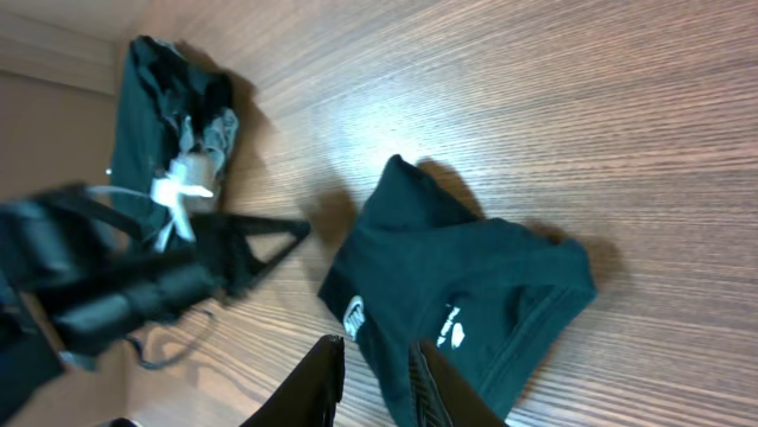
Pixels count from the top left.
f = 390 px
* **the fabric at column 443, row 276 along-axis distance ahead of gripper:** 6.0 inches.
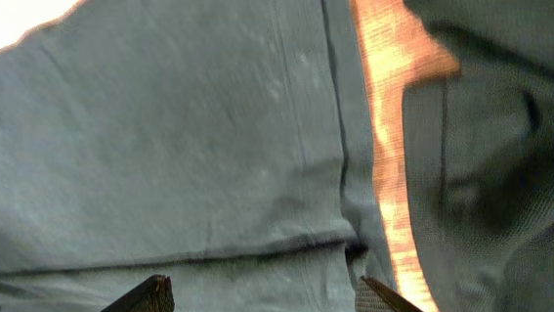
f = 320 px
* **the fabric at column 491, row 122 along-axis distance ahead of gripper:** 1.6 inches.
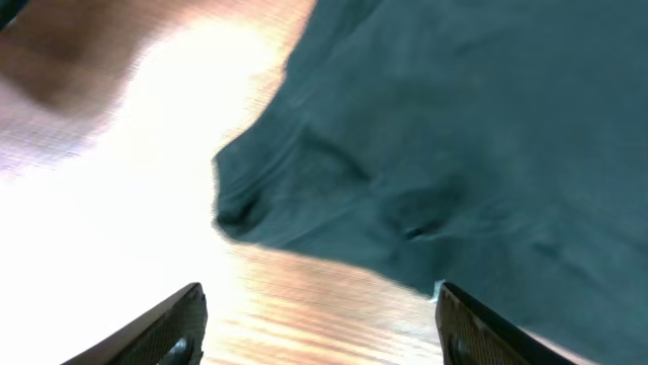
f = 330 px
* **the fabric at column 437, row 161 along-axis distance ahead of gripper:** 3.9 inches.
